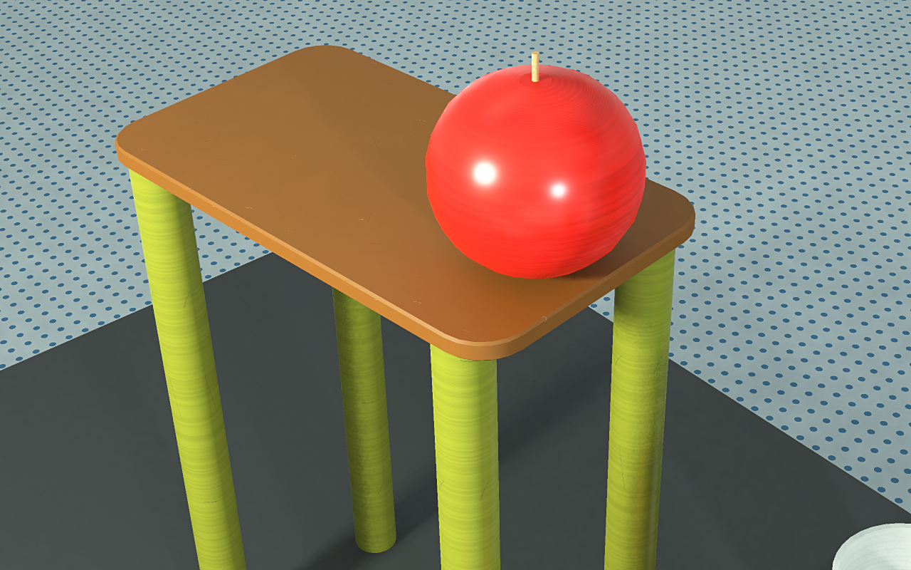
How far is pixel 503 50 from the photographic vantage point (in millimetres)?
2924

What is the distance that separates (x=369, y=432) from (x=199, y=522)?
0.11m

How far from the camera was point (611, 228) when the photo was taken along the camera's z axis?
0.51m

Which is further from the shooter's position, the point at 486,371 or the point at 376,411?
the point at 376,411

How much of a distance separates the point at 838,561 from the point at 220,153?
0.35 meters

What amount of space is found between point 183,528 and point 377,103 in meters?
0.34

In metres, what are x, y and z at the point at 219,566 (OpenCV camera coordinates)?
(-0.119, 0.142, 0.758)

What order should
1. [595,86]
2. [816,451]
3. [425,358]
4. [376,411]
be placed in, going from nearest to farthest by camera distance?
1. [595,86]
2. [376,411]
3. [425,358]
4. [816,451]

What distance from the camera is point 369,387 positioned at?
2.583ft

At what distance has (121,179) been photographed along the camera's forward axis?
2563 millimetres

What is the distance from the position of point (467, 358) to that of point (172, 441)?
0.47 meters

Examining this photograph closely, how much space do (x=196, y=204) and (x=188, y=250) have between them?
0.06 m

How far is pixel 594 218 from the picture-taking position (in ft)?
1.65

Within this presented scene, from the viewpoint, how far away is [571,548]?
853 mm

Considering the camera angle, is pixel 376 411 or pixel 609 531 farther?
pixel 376 411

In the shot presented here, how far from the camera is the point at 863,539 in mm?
731

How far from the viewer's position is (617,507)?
2.181ft

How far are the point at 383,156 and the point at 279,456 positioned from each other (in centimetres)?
35.5

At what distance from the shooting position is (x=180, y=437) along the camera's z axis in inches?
28.08

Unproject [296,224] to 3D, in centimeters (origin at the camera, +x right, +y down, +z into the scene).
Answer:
(-6.1, -2.3, 57.6)

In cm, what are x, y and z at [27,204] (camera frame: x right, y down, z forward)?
(-71.4, -13.5, 250.5)

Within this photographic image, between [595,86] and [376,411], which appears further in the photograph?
[376,411]

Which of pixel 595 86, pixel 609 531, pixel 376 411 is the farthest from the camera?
pixel 376 411
